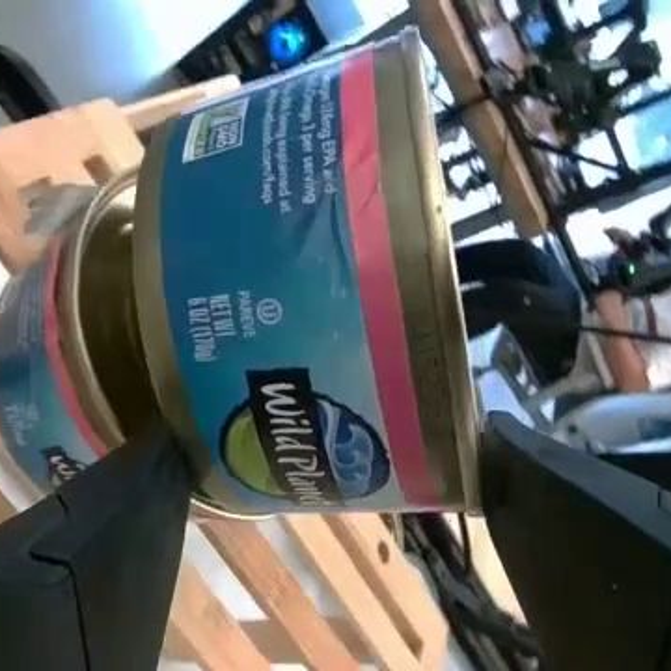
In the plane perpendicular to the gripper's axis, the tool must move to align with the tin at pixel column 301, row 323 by 0.6 centimeters left and 2.8 centimeters up.
